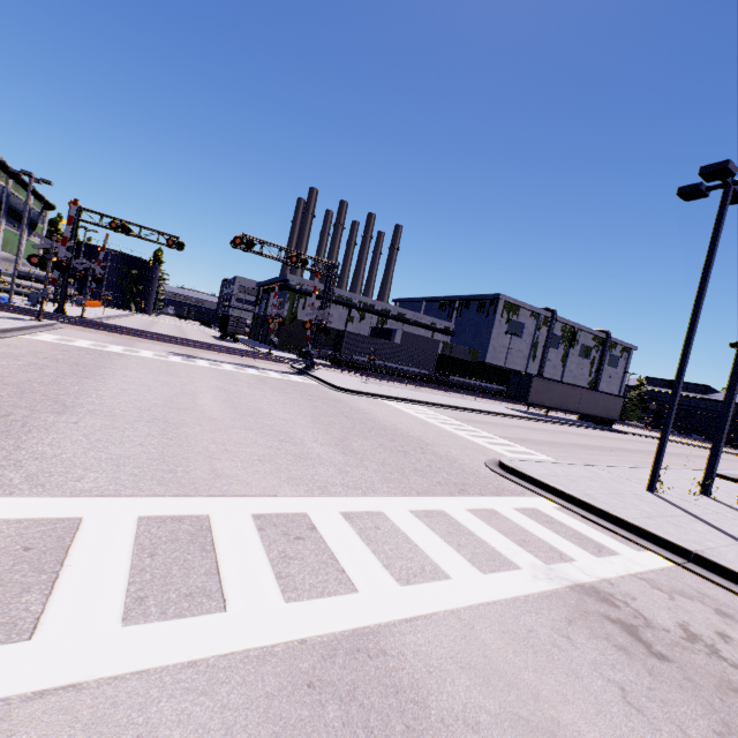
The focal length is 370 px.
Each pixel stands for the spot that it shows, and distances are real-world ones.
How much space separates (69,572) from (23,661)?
0.99 m

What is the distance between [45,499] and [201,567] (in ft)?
7.69

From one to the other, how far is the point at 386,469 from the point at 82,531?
596cm

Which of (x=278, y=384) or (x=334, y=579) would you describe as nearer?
(x=334, y=579)

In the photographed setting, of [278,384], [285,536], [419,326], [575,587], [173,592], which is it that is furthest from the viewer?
[419,326]

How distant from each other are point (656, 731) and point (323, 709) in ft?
9.52

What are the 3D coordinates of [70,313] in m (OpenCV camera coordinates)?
(-27.72, -5.20, 34.31)

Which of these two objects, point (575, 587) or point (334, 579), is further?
point (575, 587)

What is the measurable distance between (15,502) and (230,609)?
123 inches

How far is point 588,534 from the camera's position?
24.6 feet

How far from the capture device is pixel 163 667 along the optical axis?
2.78m

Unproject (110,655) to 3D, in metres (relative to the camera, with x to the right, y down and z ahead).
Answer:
(-1.95, 2.16, 2.78)

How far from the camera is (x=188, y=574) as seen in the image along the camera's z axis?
150 inches

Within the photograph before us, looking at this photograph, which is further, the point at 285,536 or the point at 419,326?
the point at 419,326

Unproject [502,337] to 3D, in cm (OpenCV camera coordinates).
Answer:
(2152, -512, 5962)

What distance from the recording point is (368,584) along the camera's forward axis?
4.31 m

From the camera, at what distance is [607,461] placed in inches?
692

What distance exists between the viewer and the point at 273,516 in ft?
17.8

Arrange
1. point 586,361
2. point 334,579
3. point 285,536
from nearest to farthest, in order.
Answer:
point 334,579, point 285,536, point 586,361

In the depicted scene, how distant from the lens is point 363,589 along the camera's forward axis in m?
4.19

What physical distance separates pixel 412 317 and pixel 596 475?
170 ft

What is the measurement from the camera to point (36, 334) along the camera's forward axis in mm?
17922

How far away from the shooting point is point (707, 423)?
57156 millimetres
